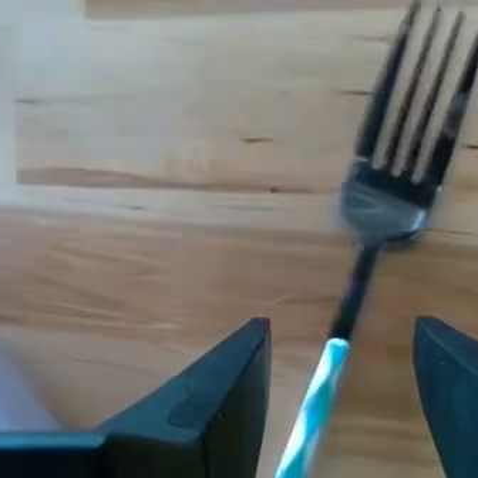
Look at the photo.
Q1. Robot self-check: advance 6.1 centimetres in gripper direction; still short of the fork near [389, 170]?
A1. Nope

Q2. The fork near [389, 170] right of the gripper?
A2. Yep

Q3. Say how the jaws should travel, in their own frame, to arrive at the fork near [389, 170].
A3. Right: 1.3 centimetres, up: 3.5 centimetres and forward: 2.6 centimetres

